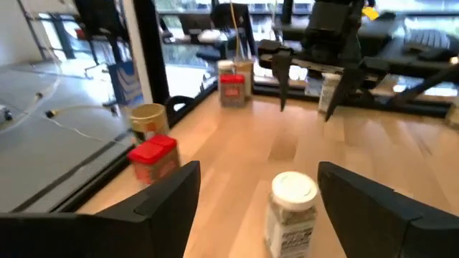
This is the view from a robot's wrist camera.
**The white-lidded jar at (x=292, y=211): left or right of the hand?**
right

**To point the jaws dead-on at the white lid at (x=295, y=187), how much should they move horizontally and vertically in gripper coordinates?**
0.054 meters to the right, 0.077 meters down

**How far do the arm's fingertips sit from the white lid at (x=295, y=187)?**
~0.140 meters

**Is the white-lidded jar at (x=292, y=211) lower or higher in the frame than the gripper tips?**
lower

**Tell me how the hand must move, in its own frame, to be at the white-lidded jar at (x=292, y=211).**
0.048 meters to the right, 0.095 meters down, 0.089 meters forward

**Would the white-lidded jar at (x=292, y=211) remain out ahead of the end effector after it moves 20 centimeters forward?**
no

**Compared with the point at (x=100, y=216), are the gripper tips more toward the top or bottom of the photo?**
top

